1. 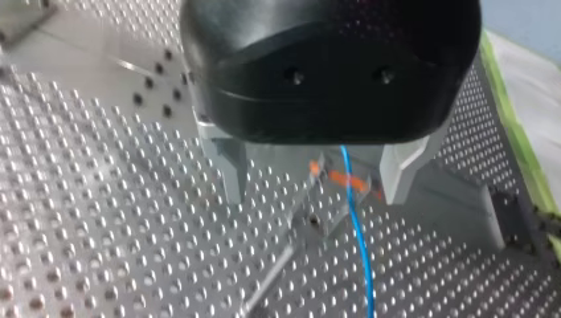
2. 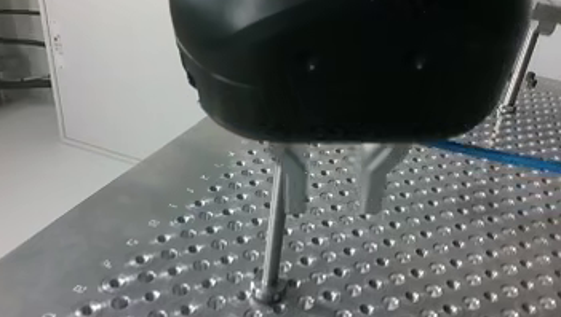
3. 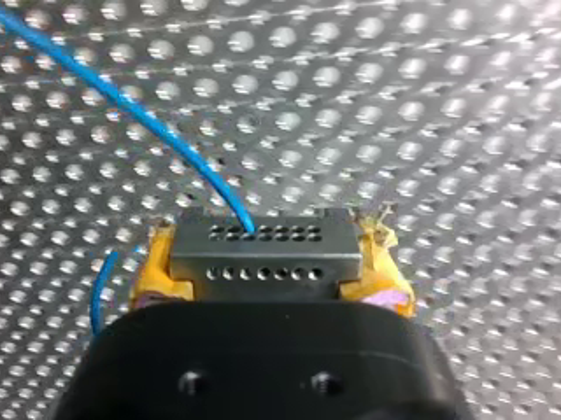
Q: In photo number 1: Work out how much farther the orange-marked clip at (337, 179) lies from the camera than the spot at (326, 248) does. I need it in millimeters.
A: roughly 69 mm
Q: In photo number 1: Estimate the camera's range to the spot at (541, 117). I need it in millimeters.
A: roughly 796 mm
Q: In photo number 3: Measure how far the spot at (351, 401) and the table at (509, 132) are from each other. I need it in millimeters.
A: roughly 222 mm
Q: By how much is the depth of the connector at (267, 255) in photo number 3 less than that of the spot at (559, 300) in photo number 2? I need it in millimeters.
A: 147 mm
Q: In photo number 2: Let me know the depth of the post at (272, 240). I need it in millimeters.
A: roughly 233 mm
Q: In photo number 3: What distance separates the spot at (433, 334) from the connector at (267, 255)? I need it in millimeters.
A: roughly 223 mm
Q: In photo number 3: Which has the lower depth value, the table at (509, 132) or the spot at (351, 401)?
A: the spot at (351, 401)
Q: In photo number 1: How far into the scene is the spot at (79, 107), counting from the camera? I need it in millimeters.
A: roughly 380 mm
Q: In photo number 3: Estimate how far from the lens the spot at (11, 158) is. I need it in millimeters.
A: roughly 291 mm
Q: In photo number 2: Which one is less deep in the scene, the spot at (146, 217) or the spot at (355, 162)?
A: the spot at (146, 217)
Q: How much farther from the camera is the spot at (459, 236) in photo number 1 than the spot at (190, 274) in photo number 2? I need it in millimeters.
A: 210 mm
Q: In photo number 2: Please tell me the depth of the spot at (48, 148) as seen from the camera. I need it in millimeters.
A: roughly 1670 mm
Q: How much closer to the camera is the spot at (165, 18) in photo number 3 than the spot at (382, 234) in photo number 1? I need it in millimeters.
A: 171 mm
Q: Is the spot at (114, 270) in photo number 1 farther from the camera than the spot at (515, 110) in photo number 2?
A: no
